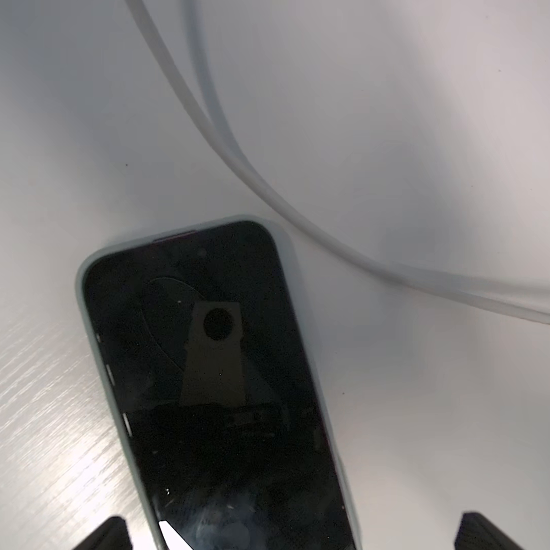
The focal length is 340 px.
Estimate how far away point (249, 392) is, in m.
0.127
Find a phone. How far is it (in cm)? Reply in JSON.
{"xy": [194, 333], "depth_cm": 12.3}
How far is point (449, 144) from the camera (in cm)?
15.4
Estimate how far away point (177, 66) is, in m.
0.128
